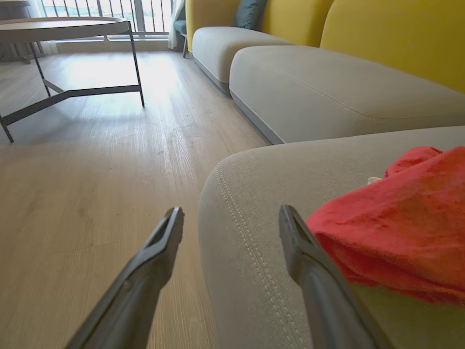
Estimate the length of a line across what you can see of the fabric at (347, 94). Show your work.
Physical size ≈ 94.2 cm
Edge pixels: (234, 94), (462, 94)
Size in the image = 462 − 234 = 228 px
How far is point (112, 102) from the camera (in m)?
1.495
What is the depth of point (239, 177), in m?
0.335
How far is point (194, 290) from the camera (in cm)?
55.2
